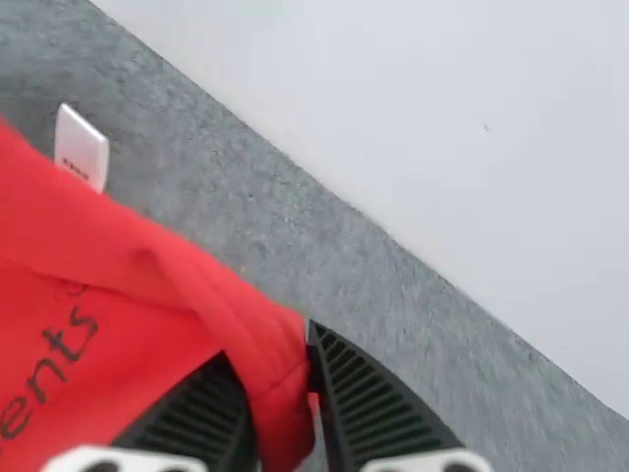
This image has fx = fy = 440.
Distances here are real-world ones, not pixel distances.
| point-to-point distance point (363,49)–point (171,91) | 14.7 centimetres |
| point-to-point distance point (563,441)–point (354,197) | 30.0 centimetres |
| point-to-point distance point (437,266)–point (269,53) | 24.5 centimetres |
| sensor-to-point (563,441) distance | 41.5 centimetres |
